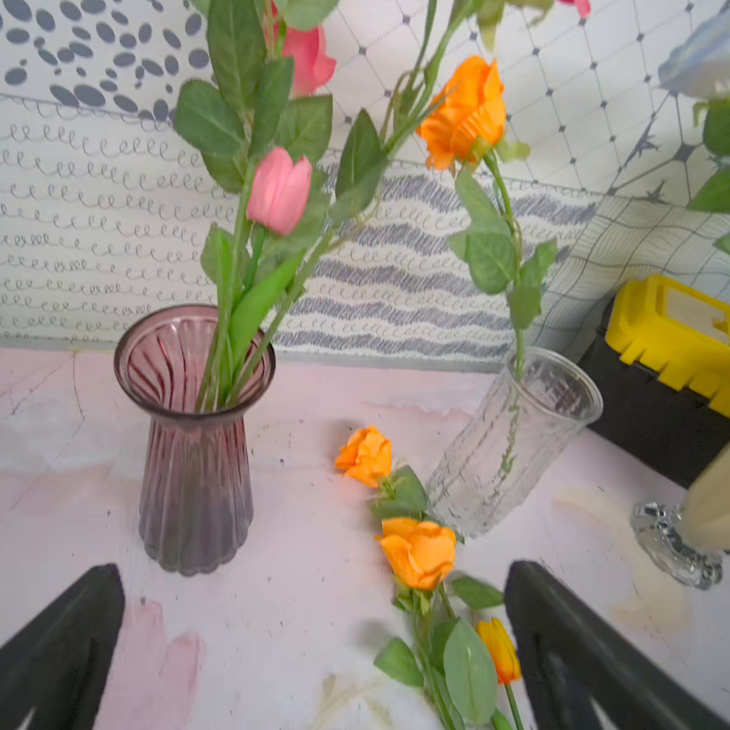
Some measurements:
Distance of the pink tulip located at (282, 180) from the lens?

Close to 22.8cm.

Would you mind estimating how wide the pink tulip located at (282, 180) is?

About 3.2cm, judging by the image.

